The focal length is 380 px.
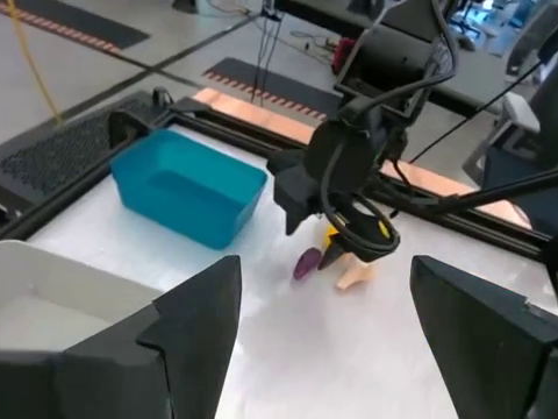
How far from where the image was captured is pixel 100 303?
38.6 cm

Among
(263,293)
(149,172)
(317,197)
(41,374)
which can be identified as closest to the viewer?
(41,374)

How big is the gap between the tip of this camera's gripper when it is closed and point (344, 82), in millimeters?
292

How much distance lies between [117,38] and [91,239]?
3052 millimetres

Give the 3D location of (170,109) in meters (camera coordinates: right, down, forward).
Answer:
(-0.203, -0.186, 0.714)

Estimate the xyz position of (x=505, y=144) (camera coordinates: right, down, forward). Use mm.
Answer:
(996, -284, 1614)

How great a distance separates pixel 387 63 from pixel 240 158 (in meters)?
0.38

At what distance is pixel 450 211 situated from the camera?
65.9cm

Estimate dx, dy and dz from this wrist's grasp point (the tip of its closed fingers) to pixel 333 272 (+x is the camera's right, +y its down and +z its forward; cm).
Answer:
(6.3, 7.0, 42.2)

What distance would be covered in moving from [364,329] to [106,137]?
933 millimetres

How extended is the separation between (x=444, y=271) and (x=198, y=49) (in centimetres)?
344.4

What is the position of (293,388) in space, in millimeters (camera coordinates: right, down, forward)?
(16, 190, 398)

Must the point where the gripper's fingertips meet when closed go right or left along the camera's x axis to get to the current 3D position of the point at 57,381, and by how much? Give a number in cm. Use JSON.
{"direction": "left", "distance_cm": 3.5}

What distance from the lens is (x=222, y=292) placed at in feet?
0.28

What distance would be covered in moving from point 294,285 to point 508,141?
1535mm

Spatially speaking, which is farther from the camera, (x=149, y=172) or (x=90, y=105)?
(x=90, y=105)

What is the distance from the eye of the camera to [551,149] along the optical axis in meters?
1.55

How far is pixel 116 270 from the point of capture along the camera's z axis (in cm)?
45.9

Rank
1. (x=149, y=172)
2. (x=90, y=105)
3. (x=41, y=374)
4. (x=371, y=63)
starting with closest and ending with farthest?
(x=41, y=374) → (x=371, y=63) → (x=149, y=172) → (x=90, y=105)

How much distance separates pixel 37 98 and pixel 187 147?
2.14 meters

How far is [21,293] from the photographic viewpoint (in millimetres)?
399

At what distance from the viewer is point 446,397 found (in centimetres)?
42.4

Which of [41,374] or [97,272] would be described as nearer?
[41,374]

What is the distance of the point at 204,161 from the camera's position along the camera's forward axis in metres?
0.58

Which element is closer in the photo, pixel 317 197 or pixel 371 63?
pixel 371 63

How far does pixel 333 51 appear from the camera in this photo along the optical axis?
378.2 cm

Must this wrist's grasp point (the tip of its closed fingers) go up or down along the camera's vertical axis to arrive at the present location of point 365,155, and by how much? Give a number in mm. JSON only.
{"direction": "up", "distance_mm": 66}
